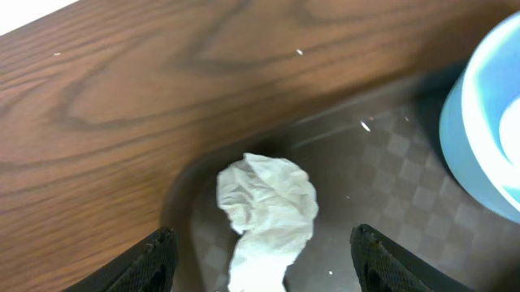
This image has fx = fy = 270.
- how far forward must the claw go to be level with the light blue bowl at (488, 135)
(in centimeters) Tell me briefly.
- 7.1 cm or so.
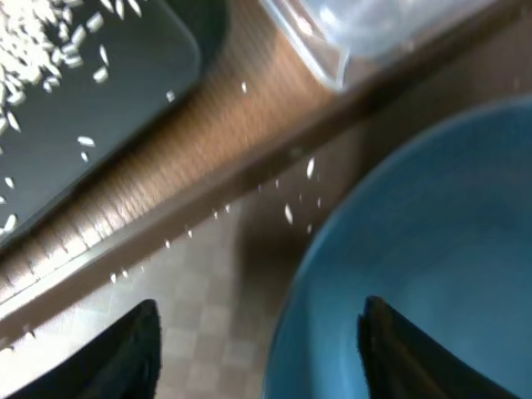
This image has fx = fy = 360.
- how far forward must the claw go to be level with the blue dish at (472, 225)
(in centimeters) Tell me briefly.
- 6.6 cm or so.
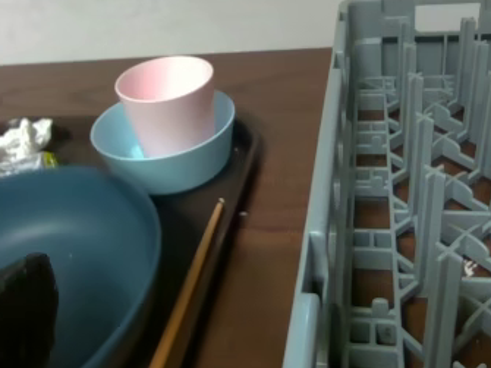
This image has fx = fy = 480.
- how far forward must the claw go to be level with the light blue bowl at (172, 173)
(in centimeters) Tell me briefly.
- 23.8 cm or so.
